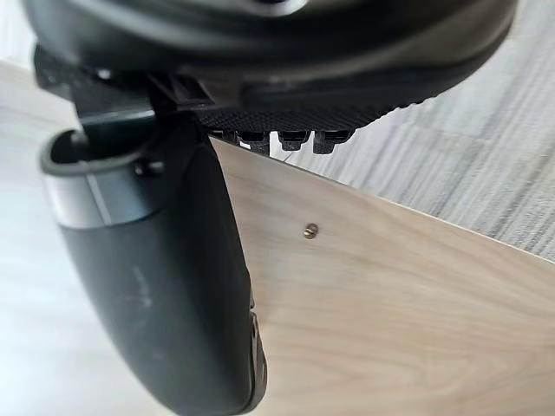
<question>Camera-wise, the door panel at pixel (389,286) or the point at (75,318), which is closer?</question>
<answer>The point at (75,318)</answer>
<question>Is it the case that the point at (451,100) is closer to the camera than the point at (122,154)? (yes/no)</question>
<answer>No</answer>
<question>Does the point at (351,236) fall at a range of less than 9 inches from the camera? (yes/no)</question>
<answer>Yes</answer>
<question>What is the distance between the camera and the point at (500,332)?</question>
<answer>8.7 inches</answer>
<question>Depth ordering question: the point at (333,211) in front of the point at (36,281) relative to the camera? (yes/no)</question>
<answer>No</answer>
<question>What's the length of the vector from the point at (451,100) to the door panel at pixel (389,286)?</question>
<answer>33.5 inches</answer>
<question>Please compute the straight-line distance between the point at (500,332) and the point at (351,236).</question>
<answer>7.7 inches</answer>
